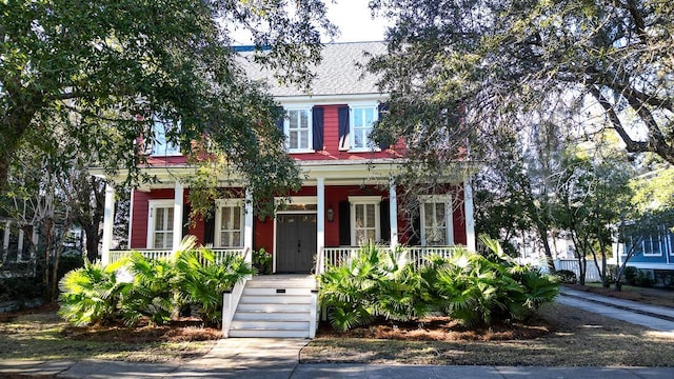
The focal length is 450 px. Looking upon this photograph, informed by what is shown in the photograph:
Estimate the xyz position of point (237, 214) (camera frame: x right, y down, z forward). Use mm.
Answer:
(-3319, 825, 14883)

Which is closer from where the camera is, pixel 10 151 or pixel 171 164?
pixel 10 151

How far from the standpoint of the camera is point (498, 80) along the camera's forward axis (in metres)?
7.32

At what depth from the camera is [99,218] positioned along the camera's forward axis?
61.2 feet

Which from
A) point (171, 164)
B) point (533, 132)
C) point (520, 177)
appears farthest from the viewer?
point (520, 177)

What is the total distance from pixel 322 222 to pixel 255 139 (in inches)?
186

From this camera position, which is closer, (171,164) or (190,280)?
(190,280)

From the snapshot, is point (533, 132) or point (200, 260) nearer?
point (533, 132)

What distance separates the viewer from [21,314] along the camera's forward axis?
12.5 meters

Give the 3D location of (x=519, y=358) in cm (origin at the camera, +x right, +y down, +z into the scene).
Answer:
(302, 279, 738)

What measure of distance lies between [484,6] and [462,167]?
3.27 metres

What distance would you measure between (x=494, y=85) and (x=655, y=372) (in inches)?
192

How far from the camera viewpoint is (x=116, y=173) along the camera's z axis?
9.33 m

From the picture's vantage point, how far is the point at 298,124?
1496 cm

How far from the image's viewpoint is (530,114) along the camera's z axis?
7098 mm

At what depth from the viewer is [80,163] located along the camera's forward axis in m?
6.47

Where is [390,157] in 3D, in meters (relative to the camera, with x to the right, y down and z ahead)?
(1.60, -0.97, 13.47)

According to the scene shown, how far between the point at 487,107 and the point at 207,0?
17.8 feet

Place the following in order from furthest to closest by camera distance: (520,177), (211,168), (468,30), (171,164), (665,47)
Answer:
(520,177) > (171,164) > (211,168) > (468,30) > (665,47)

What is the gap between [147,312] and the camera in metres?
10.1

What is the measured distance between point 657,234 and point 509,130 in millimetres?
15168

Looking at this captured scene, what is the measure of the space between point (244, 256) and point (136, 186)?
18.0 ft

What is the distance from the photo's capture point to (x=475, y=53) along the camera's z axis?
7324 millimetres
